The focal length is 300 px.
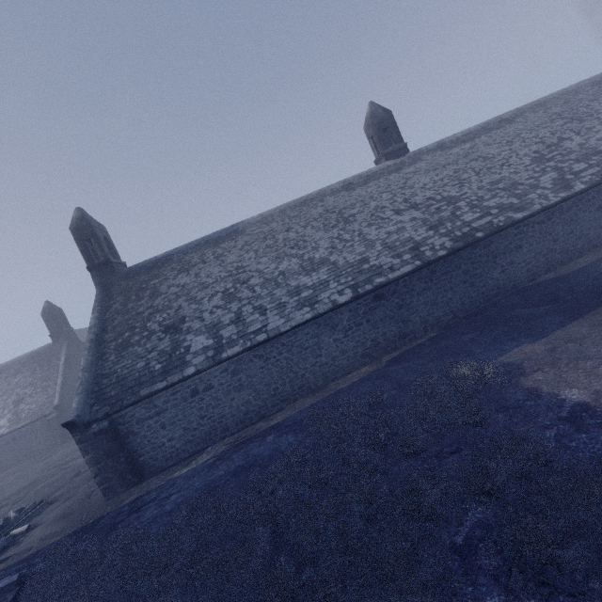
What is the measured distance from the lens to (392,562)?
4.12 meters

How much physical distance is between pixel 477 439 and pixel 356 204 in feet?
46.3

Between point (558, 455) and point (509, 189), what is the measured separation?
47.2ft

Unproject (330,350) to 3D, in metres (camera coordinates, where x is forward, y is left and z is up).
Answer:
(12.48, -1.23, -2.05)

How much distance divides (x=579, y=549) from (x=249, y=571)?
4692 millimetres

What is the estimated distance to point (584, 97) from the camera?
2002 centimetres

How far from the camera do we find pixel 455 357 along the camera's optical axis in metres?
9.92

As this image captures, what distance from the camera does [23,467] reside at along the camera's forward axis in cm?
2347

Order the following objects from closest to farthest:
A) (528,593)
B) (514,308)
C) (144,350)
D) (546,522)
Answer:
1. (528,593)
2. (546,522)
3. (514,308)
4. (144,350)

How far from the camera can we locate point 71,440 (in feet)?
83.3

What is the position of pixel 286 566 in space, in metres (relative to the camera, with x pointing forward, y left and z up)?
(4.76, 0.23, -4.20)

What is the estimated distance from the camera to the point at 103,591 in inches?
242

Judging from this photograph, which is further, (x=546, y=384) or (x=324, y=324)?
(x=324, y=324)

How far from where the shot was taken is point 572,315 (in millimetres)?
9281

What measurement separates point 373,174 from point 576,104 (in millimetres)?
14079

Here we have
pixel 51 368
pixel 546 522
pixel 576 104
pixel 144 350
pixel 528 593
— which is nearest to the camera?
pixel 528 593

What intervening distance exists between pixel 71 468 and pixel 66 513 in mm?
7152

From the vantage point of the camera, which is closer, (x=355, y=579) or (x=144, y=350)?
(x=355, y=579)

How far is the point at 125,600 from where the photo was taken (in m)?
6.07

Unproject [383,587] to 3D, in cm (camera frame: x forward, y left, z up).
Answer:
(395, -108, -376)

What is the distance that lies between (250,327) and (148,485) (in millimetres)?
6639

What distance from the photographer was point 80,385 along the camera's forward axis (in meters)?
11.9

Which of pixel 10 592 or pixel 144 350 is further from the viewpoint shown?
pixel 144 350
